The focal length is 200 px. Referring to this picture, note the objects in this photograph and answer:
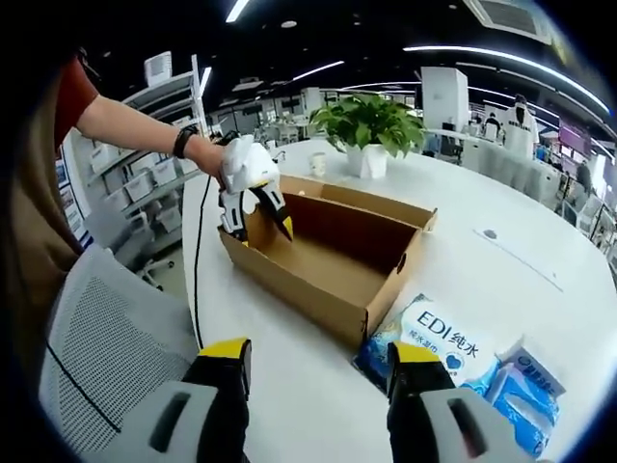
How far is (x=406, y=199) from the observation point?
520mm

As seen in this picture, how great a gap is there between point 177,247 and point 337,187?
2245 millimetres

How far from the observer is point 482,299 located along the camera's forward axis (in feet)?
0.776

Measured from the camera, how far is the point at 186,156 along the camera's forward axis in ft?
0.894

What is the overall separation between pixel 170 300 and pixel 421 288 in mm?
408

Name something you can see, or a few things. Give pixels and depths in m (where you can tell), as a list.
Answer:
- white round table (482, 260): 0.299 m
- black cable (196, 280)
- grey mesh chair (106, 347)
- potted green plant (371, 125): 0.528 m
- open brown cardboard shoe box (318, 280)

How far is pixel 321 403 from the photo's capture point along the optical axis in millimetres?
171

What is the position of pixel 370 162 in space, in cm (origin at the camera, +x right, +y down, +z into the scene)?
(17.6, -29.1, 62.5)

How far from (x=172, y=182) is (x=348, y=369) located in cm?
232.7

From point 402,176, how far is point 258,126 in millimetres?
6124

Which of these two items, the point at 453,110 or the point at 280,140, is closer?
the point at 453,110

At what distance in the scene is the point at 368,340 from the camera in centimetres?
18.8

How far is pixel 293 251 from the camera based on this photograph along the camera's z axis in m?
0.381

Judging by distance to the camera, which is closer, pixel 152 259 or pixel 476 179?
pixel 476 179

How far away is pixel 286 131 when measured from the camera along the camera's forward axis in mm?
4833

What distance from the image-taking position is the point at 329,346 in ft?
0.750

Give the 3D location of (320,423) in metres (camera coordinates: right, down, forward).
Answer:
(0.002, 0.179, 0.152)

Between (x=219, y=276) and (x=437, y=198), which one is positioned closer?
(x=219, y=276)
